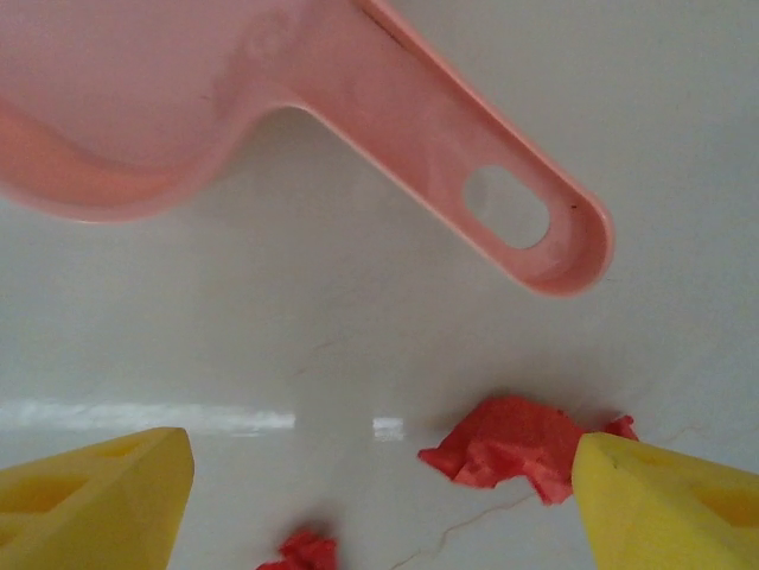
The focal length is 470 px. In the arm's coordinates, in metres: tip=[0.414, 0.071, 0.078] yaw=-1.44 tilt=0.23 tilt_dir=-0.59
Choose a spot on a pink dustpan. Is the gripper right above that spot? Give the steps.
Pink dustpan: at (131, 97)
Going straight down, the gripper lands at: (354, 335)
Offset right in the image ≈ -0.058 m
Offset up in the image ≈ 0.070 m
Image right, in the arm's axes = (cos(yaw), sin(yaw)) = (cos(-1.44), sin(-1.44)) = (0.130, -0.991)
Image up, in the arm's axes = (-sin(yaw), cos(yaw)) = (0.991, 0.130)
Move = offset right × image right + offset up × image up = -0.058 × (0.130, -0.991) + 0.070 × (0.991, 0.130) = (0.062, 0.067) m
New position = tip + move = (0.414, 0.071) + (0.062, 0.067) = (0.476, 0.138) m
Distance to move = √(0.062² + 0.067²) = 0.091 m
Lined up (within 0.02 m)? 0.091 ≥ 0.02, so no
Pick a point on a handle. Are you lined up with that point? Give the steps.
Handle: at (359, 70)
Going straight down, the gripper lands at: (354, 335)
Offset right in the image ≈ 0.002 m
Offset up in the image ≈ 0.077 m
Image right, in the arm's axes = (cos(yaw), sin(yaw)) = (cos(-1.44), sin(-1.44)) = (0.130, -0.991)
Image up, in the arm's axes = (-sin(yaw), cos(yaw)) = (0.991, 0.130)
Move = offset right × image right + offset up × image up = 0.002 × (0.130, -0.991) + 0.077 × (0.991, 0.130) = (0.077, 0.008) m
New position = tip + move = (0.414, 0.071) + (0.077, 0.008) = (0.491, 0.079) m
Distance to move = √(0.077² + 0.008²) = 0.077 m
Lined up (within 0.02 m)? 0.077 ≥ 0.02, so no
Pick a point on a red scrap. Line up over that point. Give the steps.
Red scrap: at (304, 551)
Going straight down, the gripper lands at: (354, 335)
Offset right in the image ≈ -0.019 m
Offset up in the image ≈ -0.078 m
Image right, in the arm's axes = (cos(yaw), sin(yaw)) = (cos(-1.44), sin(-1.44)) = (0.130, -0.991)
Image up, in the arm's axes = (-sin(yaw), cos(yaw)) = (0.991, 0.130)
Move = offset right × image right + offset up × image up = -0.019 × (0.130, -0.991) + (-0.078) × (0.991, 0.130) = (-0.080, 0.009) m
New position = tip + move = (0.414, 0.071) + (-0.080, 0.009) = (0.334, 0.080) m
Distance to move = √((-0.080)² + 0.009²) = 0.081 m
Lined up already (within 0.02 m)? 0.081 ≥ 0.02, so no
